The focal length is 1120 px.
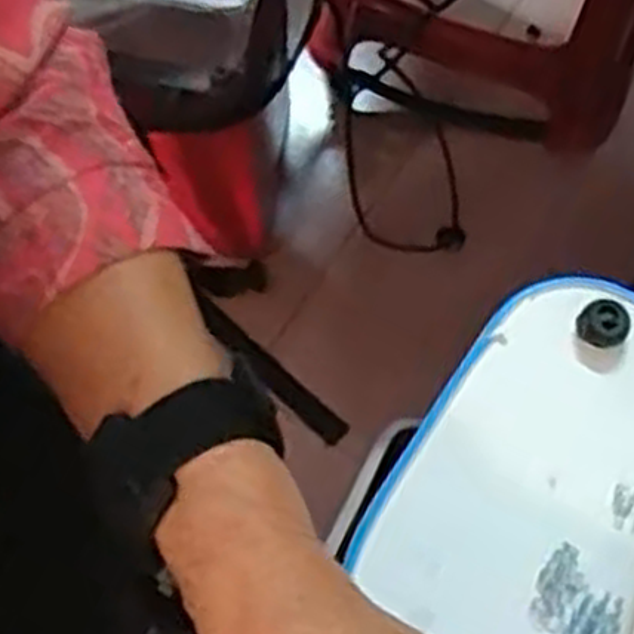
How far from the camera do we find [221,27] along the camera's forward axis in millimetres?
811

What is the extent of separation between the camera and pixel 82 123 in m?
0.36

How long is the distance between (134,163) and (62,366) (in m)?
0.07

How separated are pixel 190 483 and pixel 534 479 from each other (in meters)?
0.14

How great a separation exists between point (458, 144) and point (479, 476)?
811 mm

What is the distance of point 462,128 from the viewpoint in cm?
118.5

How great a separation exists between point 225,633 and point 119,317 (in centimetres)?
10.1

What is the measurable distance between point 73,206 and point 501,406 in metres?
0.17

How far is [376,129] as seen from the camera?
3.788 feet

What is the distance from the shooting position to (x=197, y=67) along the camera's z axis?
805 millimetres

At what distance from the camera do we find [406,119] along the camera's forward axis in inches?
45.88

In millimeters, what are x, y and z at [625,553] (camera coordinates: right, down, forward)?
(106, 81, 393)

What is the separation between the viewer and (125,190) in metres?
0.36

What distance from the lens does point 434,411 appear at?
412mm

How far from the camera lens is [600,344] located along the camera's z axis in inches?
16.28

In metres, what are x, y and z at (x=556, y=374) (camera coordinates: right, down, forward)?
(0.088, 0.021, 0.415)

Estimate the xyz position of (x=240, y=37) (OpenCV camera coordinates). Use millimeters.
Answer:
(-56, -206, 813)

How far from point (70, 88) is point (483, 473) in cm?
19.7
